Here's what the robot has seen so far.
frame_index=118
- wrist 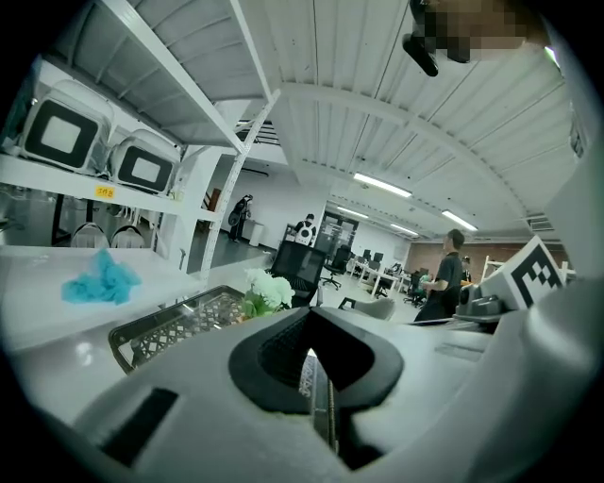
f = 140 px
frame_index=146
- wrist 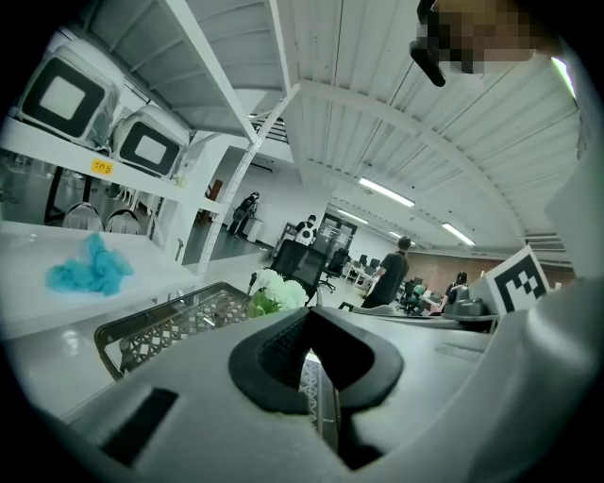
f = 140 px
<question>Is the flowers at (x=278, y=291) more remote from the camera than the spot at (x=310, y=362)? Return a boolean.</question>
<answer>False</answer>
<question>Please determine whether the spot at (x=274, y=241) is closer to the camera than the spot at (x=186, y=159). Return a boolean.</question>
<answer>False</answer>
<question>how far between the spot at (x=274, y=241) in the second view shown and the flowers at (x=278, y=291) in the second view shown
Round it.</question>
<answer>4.1m</answer>
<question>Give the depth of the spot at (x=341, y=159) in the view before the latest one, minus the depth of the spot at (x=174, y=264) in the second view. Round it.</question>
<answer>2.2m</answer>
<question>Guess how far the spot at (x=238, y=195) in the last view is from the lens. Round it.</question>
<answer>4.2m</answer>
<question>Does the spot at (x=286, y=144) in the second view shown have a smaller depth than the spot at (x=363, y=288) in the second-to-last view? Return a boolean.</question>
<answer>True</answer>
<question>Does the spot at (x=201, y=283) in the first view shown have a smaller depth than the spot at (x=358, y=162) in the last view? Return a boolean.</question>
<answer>True</answer>
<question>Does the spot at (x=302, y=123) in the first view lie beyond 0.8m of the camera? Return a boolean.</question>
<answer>True</answer>
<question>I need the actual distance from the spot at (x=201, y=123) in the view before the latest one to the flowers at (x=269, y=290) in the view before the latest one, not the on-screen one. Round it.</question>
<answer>0.8m</answer>
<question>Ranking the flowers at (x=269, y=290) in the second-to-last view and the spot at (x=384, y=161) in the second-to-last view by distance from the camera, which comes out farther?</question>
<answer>The spot at (x=384, y=161) in the second-to-last view</answer>
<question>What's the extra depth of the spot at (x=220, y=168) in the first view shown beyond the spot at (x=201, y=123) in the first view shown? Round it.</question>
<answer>3.5m</answer>
